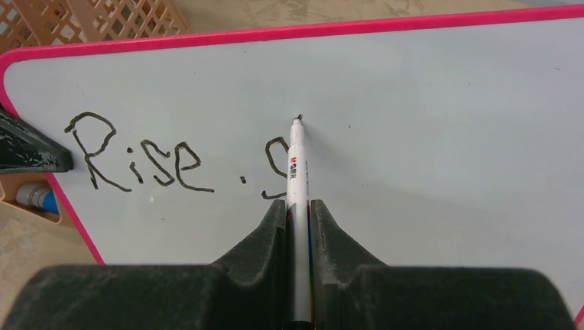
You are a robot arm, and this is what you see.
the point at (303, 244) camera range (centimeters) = 9.3
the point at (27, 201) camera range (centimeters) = 40.5
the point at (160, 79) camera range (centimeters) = 18.9
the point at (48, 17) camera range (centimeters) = 39.2
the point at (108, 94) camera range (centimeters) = 19.5
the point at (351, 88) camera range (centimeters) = 18.6
